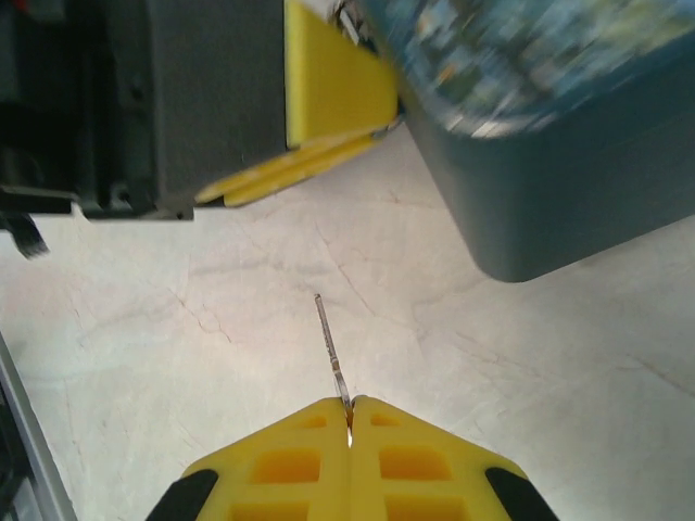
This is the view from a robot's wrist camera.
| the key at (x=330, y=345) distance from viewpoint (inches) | 7 |
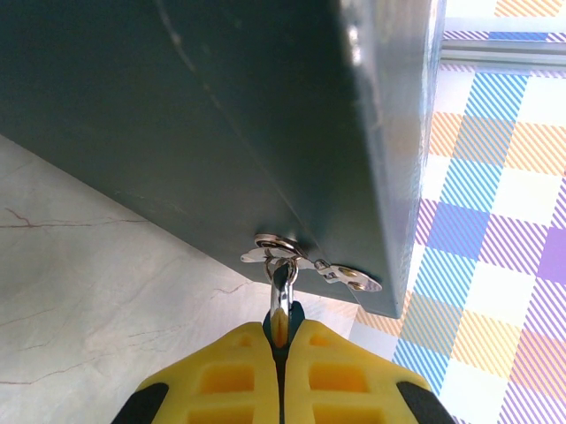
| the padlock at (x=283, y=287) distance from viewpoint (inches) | 4 |
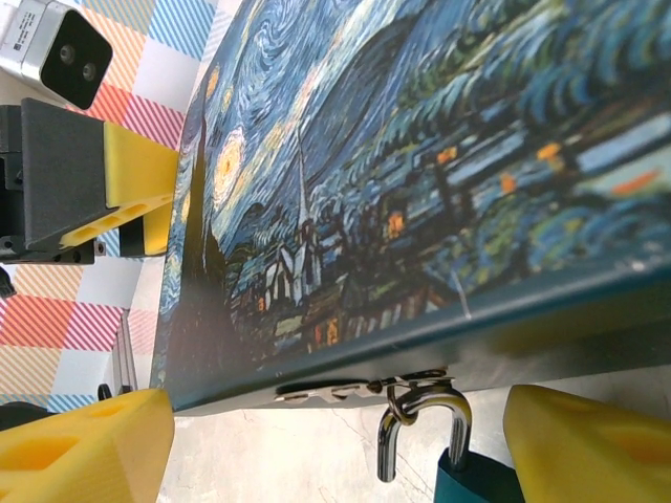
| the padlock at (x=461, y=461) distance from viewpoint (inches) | 4 |
